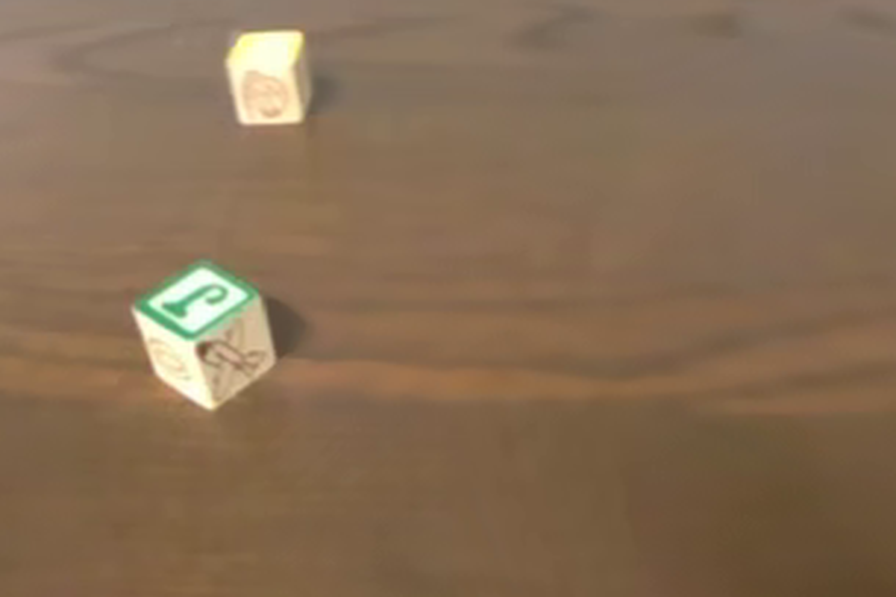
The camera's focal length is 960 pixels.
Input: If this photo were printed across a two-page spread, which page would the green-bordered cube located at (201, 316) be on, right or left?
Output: left
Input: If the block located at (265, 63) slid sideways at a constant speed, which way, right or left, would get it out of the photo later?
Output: right
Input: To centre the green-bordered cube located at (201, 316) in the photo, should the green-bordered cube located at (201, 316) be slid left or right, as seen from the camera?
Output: right
